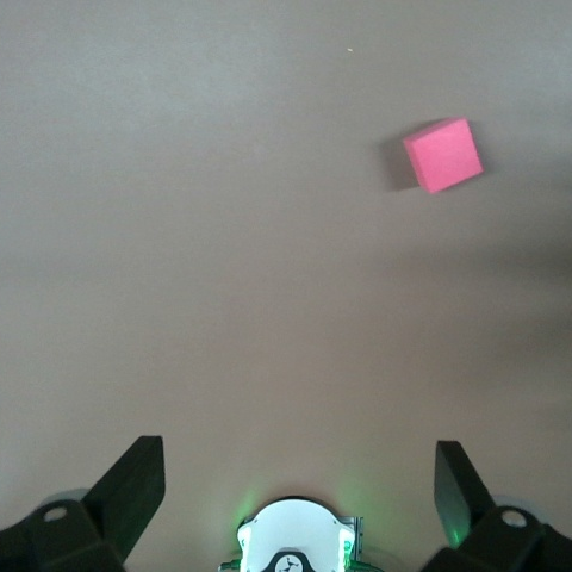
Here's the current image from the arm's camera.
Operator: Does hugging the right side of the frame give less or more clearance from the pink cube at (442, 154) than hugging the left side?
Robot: less
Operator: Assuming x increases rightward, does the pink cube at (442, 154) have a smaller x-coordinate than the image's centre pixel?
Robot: no
